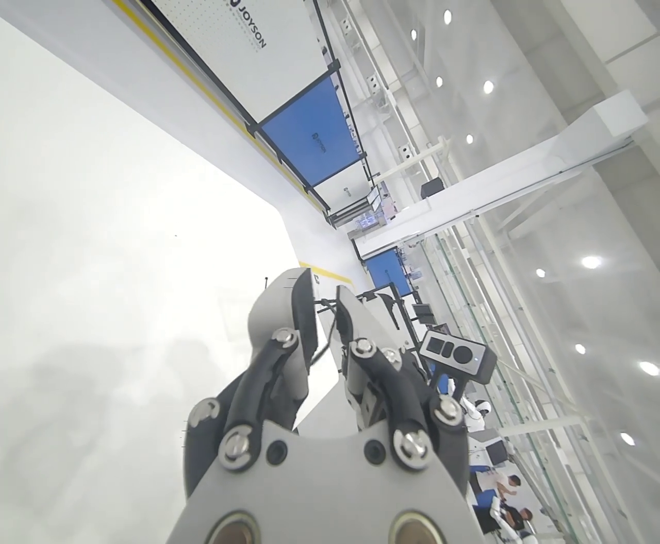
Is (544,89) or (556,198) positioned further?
(556,198)

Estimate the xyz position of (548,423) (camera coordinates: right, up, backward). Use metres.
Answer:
(3.788, -2.337, -3.816)

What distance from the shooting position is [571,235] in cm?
289.9

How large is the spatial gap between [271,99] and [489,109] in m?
3.275

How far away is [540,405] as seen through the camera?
4.267m

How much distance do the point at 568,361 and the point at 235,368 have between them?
5274 millimetres

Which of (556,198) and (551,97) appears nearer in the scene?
(551,97)

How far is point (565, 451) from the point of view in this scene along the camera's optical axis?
382.1 centimetres

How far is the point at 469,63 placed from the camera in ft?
10.640

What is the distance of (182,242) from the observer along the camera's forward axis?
0.361m

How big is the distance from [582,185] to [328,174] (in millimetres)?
2904

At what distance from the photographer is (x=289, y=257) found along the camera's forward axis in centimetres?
69.1

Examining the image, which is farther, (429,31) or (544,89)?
(429,31)

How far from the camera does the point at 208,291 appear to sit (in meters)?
0.374

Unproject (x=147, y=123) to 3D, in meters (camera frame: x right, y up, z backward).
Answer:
(-0.291, 0.266, -0.375)

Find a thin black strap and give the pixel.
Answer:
[321,354]

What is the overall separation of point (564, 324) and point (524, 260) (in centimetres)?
112.9

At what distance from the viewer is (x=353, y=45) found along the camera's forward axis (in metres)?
4.597
